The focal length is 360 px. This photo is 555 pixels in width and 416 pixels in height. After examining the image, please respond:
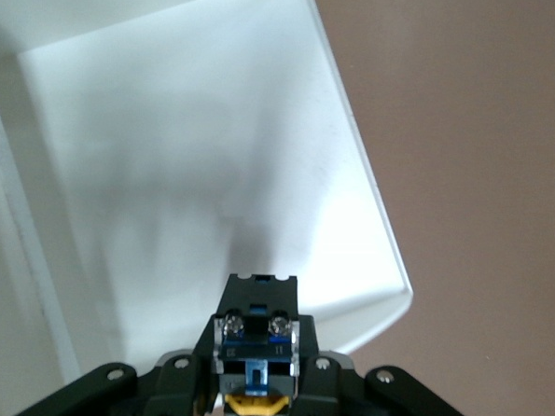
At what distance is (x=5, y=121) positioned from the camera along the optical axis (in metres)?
0.268

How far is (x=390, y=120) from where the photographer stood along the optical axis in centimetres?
40.2

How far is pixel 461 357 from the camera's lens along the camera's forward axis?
1.307 ft

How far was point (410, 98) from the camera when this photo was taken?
40.2 centimetres

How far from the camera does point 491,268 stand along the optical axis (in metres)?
0.399

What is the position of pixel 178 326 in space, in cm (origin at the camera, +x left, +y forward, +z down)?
(7.1, 26.1, 8.6)

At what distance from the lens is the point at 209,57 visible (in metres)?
0.267

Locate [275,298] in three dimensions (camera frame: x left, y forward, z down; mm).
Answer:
(1, 146, 37)

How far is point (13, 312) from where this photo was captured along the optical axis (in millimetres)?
267

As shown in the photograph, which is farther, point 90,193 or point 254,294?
point 90,193

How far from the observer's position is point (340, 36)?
1.321 feet

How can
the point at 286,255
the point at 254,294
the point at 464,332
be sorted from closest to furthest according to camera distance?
the point at 254,294
the point at 286,255
the point at 464,332

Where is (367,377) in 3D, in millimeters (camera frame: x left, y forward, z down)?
(-28, 109, 52)

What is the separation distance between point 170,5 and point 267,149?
0.130m

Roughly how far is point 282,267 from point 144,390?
0.507 feet

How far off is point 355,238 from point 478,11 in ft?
1.089

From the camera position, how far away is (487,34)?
15.77 inches

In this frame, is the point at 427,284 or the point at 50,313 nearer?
the point at 50,313

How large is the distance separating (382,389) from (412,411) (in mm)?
11

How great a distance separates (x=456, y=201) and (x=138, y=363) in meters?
0.354

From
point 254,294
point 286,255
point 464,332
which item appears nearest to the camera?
point 254,294

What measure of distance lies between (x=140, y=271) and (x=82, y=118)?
120 mm

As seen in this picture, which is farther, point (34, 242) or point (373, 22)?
point (373, 22)
